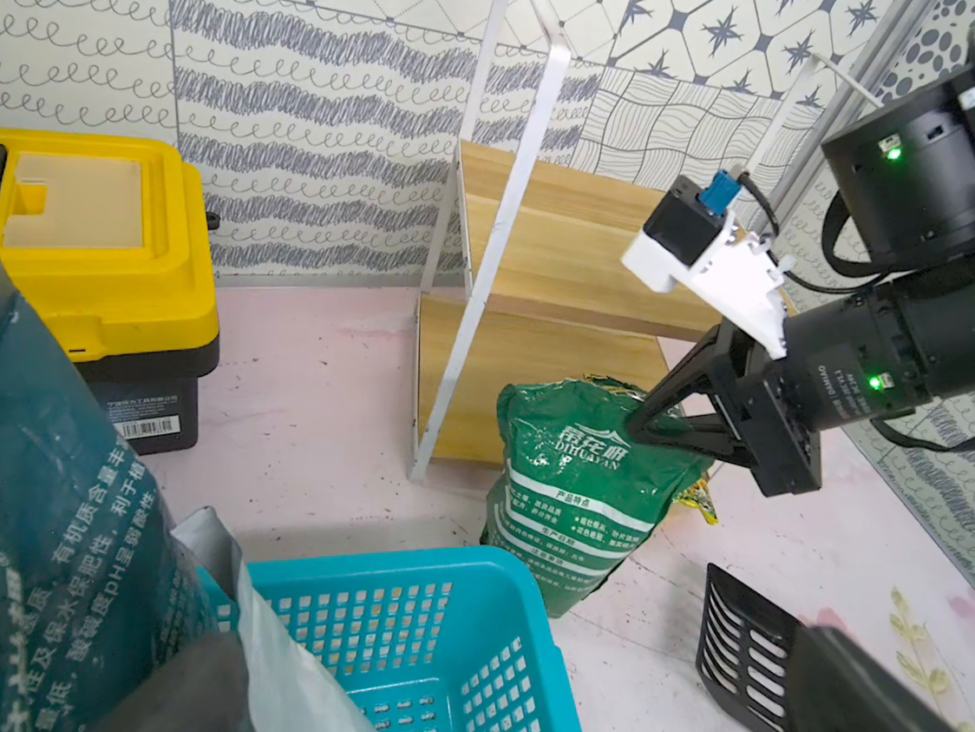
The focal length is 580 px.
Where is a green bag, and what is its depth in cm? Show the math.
Position in the image: (582, 496)
Edge pixels: (498, 403), (636, 545)
Size in pixels = √((636 - 498)² + (545 - 403)²) = 198 px
Actual size ≈ 12.5 cm
Depth = focal length × actual size / size in pixels = 580 × 12.5 / 198 = 36.6 cm
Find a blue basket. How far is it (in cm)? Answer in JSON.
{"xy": [426, 626], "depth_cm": 38.3}
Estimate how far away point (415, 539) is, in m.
0.481
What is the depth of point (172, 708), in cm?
7.7
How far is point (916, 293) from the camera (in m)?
0.262
